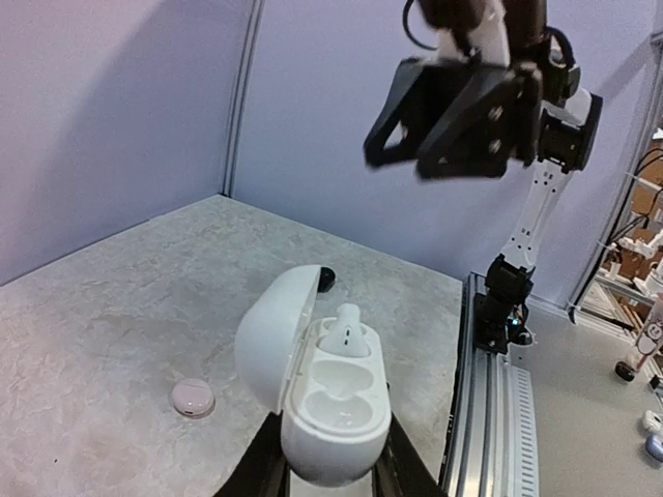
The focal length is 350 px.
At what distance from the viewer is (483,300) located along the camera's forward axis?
71.3cm

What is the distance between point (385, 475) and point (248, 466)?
33 millimetres

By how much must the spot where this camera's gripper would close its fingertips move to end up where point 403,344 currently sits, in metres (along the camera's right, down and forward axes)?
(0.122, 0.112, 0.461)

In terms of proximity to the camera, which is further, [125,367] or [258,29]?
[258,29]

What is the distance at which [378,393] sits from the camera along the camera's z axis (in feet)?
0.248

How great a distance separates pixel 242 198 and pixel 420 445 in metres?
0.847

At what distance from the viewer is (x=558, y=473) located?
13.27 inches

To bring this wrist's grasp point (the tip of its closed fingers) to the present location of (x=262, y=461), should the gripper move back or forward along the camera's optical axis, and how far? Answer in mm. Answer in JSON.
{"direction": "back", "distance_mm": 25}

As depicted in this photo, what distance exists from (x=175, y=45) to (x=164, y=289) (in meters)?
0.521

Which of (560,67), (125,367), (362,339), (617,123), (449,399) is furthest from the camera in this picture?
(617,123)

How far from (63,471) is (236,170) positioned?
0.898 metres

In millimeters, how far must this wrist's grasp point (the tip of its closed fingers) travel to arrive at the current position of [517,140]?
194

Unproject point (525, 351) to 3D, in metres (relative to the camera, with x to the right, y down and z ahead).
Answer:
(0.379, 0.207, 0.585)

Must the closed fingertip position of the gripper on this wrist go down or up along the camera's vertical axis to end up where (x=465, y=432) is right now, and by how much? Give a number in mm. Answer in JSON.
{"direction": "down", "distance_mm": 199}

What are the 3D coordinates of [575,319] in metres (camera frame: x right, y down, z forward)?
(0.630, 0.193, 0.735)

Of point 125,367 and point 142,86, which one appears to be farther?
point 142,86

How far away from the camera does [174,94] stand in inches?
27.55

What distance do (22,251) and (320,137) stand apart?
0.727 meters

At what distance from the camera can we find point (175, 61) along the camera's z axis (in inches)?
25.99

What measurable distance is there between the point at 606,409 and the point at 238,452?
618mm

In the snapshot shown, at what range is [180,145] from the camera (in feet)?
2.579

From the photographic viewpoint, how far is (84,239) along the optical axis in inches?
23.46

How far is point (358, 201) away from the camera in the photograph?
2.949 ft

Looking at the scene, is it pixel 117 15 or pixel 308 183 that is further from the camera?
pixel 308 183

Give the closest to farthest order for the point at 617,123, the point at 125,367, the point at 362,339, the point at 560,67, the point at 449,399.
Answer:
the point at 362,339, the point at 560,67, the point at 125,367, the point at 449,399, the point at 617,123

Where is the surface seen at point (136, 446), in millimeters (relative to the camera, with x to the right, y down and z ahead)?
(-202, 214, 291)

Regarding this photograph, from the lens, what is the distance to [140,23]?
1.731ft
